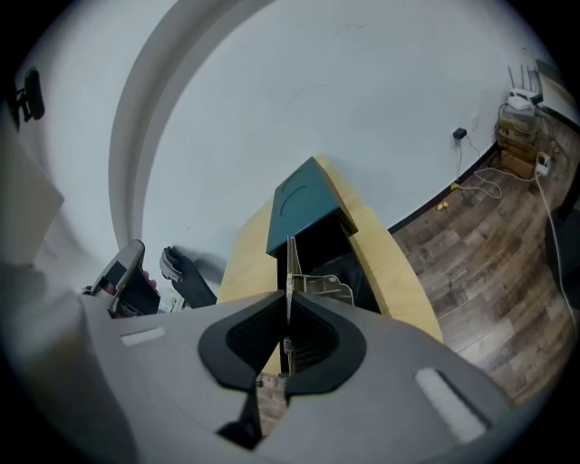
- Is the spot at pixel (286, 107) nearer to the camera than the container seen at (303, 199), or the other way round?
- the container seen at (303, 199)
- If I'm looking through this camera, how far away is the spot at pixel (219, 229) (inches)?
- 31.3 in
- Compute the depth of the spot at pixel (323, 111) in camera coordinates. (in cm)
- 41.4 cm
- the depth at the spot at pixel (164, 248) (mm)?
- 913 mm
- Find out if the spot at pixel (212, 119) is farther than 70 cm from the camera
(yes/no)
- no
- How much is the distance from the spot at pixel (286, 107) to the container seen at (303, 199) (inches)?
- 16.4 in
